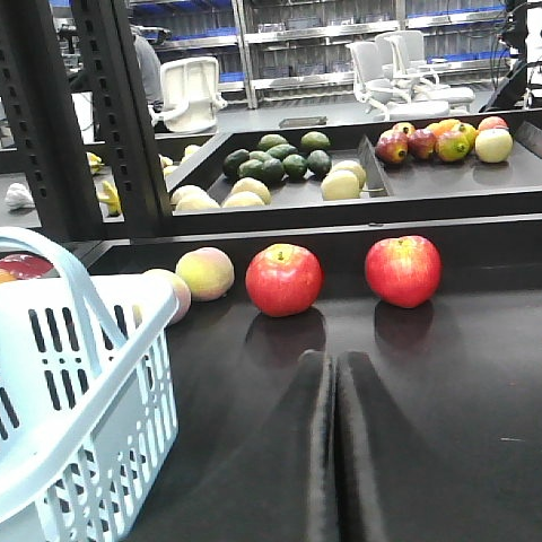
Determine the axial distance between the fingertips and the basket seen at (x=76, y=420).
16.7 centimeters
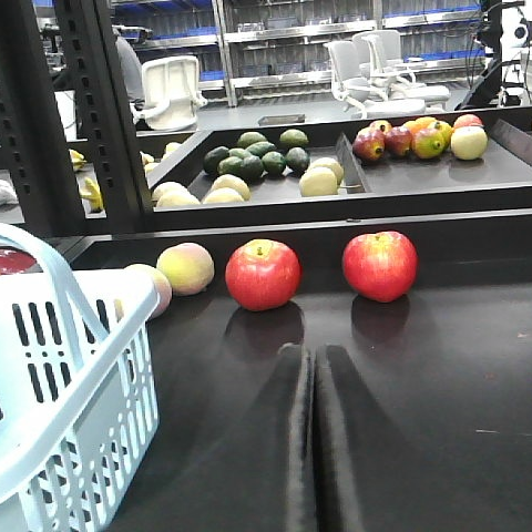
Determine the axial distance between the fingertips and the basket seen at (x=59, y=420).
16.6 centimeters
